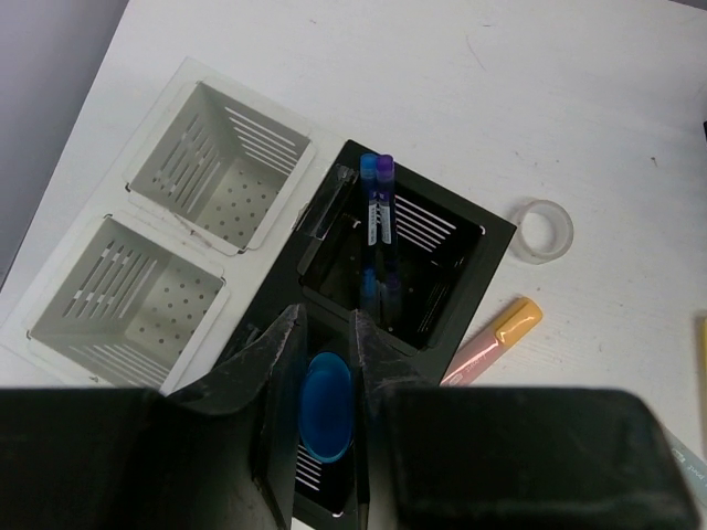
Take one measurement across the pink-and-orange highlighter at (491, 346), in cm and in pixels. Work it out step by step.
Actual size: about 2.6 cm
Opposite edges: (477, 331), (501, 356)
Size in the image = sqrt((501 - 477)^2 + (356 - 331)^2) = 35 px
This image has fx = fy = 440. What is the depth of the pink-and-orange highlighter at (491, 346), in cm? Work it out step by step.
Distance from the camera = focal length * actual size / size in the image = 440 * 2.6 / 35 = 32.7 cm
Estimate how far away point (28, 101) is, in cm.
36.2
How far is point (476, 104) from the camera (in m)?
0.393
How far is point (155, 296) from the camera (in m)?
0.334
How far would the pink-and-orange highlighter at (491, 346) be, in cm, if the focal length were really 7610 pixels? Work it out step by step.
Distance from the camera = focal length * actual size / size in the image = 7610 * 2.6 / 35 = 565.3 cm
